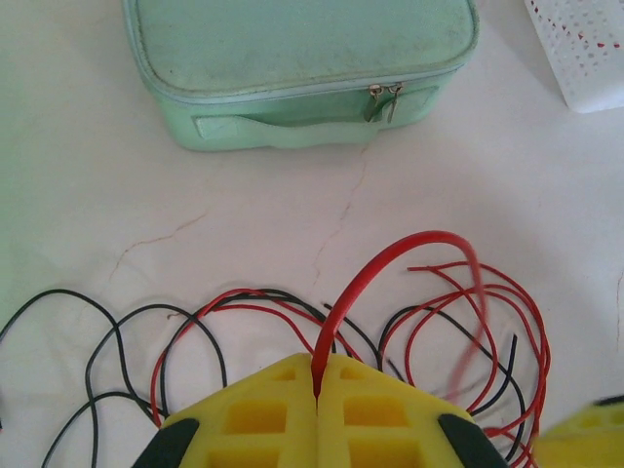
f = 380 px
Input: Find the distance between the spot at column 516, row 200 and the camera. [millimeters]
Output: Looks like 351 millimeters.
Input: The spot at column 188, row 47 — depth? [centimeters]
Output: Its depth is about 25.8 centimeters.
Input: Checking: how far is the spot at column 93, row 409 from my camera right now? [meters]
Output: Close to 0.279 meters.
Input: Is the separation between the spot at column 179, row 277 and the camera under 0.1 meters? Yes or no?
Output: No
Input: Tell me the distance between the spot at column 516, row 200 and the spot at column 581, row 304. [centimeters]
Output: I get 10.6 centimeters.
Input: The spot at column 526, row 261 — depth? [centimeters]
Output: 33.8 centimeters.
